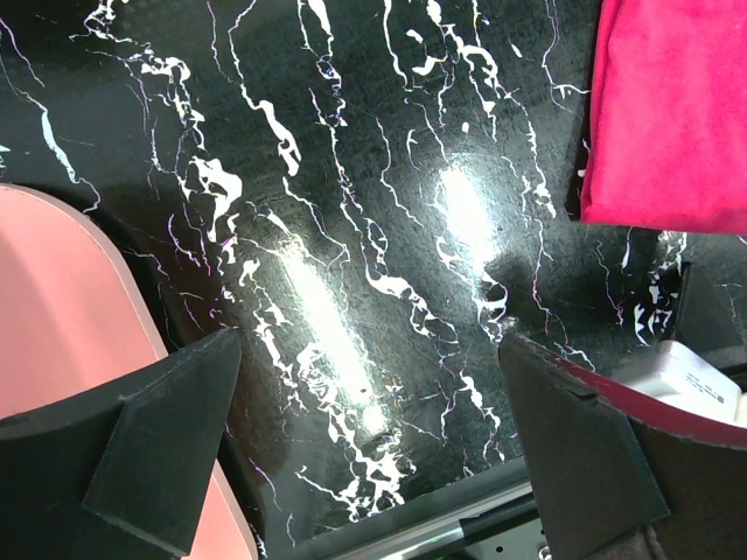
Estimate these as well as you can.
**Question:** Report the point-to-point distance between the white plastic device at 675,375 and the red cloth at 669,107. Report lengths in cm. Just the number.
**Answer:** 18.6

